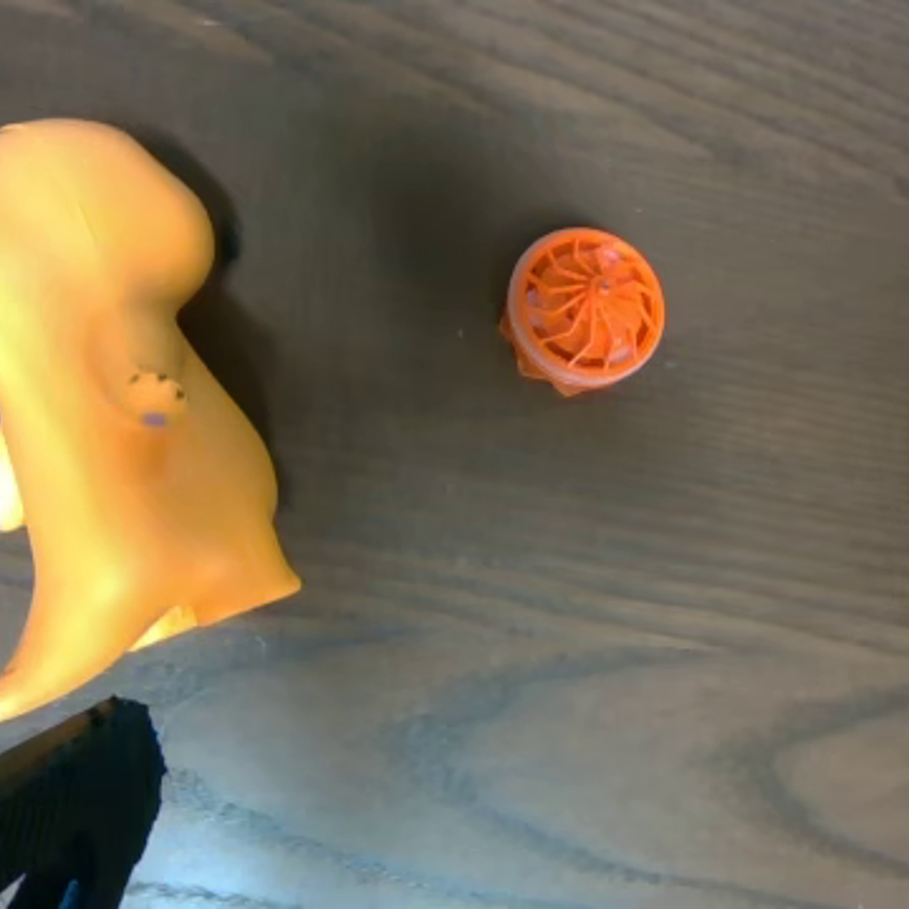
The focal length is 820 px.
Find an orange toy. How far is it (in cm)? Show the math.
Pixel: (59, 243)
Opposite edges: (11, 126), (135, 646)
Size in pixels = √((135 − 11)² + (646 − 126)²) = 535 px
Physical size ≈ 12.9 cm
Depth = focal length × physical size / size in pixels = 820 × 12.9 / 535 = 19.8 cm
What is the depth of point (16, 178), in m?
0.193
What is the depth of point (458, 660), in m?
0.259
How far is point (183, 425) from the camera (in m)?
0.191
